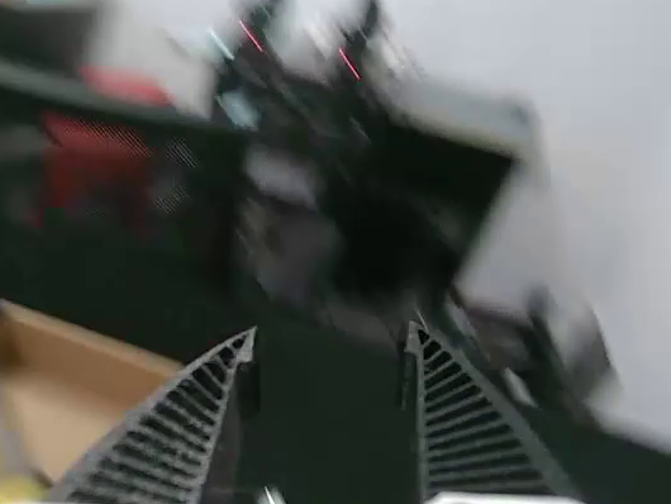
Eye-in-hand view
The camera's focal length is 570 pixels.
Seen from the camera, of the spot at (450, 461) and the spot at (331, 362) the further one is the spot at (331, 362).
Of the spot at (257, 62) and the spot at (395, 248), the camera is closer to the spot at (257, 62).
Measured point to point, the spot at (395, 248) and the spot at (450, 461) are 1.60 m apart.
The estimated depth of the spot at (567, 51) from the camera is 1.55 m.
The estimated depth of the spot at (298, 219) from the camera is 2.05 m.
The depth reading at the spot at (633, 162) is 1.46 m.
